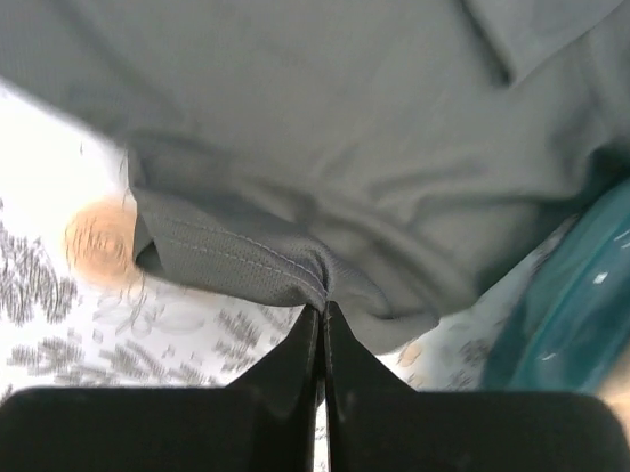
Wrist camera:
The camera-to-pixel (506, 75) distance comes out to 8.1 in.
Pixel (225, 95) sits 7.6 in from the camera.
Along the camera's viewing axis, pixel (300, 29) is 7.5 in out.
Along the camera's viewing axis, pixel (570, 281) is 6.8 in out.
